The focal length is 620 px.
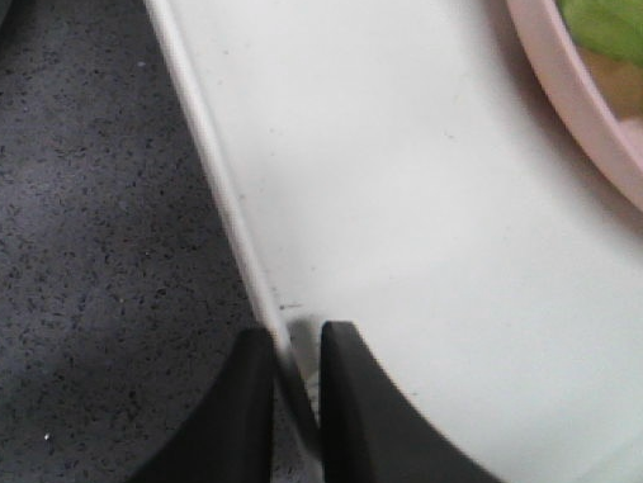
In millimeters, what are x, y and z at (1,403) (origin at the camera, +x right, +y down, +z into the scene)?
(-119, 60, 232)

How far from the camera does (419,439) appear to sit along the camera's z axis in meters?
0.080

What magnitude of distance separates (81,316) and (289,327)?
141mm

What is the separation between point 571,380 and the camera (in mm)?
166

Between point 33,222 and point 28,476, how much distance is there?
3.76 inches

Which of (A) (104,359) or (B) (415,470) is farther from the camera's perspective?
(A) (104,359)

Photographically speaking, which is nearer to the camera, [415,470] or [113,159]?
[415,470]

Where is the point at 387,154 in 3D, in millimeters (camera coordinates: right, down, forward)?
(16, -21, 151)

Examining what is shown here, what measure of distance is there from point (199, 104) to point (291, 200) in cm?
2.9

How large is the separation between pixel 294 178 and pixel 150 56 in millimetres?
169

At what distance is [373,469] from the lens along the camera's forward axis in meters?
0.072

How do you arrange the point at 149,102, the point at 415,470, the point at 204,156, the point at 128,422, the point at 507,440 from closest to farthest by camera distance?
the point at 415,470 → the point at 204,156 → the point at 507,440 → the point at 128,422 → the point at 149,102

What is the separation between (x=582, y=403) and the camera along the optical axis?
0.548 feet

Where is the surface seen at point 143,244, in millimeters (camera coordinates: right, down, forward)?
(-75, 1, 260)

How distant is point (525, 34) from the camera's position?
0.160 m

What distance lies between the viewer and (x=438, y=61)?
16.1cm

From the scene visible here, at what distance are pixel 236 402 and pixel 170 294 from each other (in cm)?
18.0

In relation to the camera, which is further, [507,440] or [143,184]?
[143,184]

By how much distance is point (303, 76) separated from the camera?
0.475 feet

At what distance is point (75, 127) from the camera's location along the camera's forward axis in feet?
0.858

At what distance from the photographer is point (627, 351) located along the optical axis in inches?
6.94

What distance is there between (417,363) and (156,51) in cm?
19.9

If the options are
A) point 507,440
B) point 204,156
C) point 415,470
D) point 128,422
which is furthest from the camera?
point 128,422
